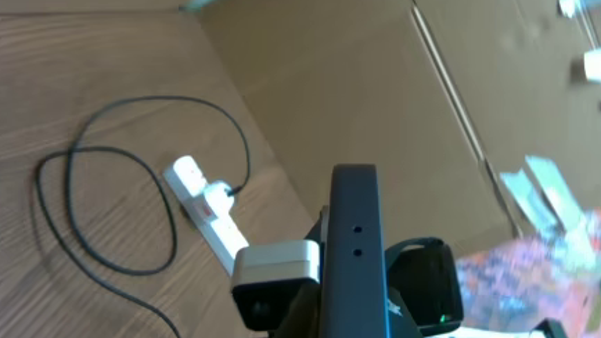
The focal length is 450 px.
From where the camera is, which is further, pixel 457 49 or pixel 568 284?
pixel 568 284

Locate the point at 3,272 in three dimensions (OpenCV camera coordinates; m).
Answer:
(-0.272, 0.094, 0.455)

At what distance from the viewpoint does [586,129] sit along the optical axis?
898mm

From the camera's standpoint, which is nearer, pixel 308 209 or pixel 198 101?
pixel 198 101

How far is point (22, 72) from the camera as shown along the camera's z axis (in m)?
0.564

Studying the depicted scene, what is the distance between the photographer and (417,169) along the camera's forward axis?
3.337ft

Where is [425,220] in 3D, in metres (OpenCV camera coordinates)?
(0.300, 0.124, 1.054)

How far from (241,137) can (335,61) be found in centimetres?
26.3

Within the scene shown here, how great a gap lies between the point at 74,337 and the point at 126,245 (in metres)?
0.129

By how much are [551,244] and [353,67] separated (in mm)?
625

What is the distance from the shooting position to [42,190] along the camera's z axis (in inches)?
20.55

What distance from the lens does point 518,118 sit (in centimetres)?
92.6

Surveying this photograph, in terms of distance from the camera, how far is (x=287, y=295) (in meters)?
0.228

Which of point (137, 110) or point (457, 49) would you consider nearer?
point (137, 110)

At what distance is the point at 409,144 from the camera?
1004mm

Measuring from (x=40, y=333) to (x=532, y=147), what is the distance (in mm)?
914

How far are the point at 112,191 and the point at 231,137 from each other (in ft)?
1.207

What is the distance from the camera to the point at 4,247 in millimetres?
466

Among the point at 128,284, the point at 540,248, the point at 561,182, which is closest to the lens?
the point at 128,284

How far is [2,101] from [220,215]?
0.306 metres

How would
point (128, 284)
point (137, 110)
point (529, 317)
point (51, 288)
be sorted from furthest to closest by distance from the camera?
point (529, 317) → point (137, 110) → point (128, 284) → point (51, 288)

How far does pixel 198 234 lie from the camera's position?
0.726 metres

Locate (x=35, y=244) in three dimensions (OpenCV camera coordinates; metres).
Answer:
(-0.265, 0.075, 0.492)
